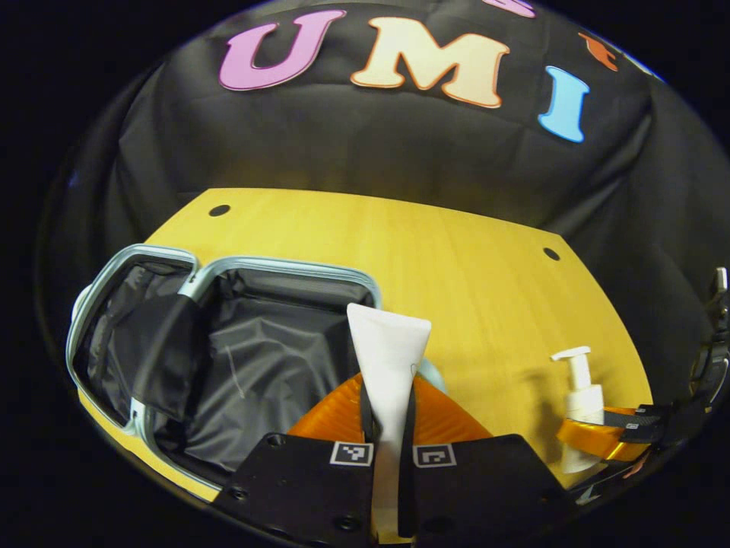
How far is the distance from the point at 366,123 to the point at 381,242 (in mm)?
327

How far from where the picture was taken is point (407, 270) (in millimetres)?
376

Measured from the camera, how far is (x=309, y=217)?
0.50 metres

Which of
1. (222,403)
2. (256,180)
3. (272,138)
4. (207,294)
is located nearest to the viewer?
(222,403)

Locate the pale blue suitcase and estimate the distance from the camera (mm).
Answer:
(228, 266), 281 mm

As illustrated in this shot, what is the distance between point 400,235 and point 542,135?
50.1 centimetres

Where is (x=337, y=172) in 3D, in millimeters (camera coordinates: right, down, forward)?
(-77, -291, 567)

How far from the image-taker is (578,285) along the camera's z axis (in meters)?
0.40

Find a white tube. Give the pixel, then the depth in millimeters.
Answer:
[388,358], 126 millimeters

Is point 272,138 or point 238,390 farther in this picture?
point 272,138

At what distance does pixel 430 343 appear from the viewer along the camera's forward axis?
27.5cm

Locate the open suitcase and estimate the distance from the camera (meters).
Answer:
(243, 358), 0.255 meters

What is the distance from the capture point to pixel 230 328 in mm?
279

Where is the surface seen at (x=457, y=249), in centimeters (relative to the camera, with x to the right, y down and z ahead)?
(17.6, -5.5, 43.9)

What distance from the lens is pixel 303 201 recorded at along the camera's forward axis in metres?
0.56

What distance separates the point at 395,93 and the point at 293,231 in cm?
40.6

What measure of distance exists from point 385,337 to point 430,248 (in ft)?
1.08

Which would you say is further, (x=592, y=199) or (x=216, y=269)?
(x=592, y=199)

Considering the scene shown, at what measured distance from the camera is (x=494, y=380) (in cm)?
23.6

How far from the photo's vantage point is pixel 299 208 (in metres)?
0.53
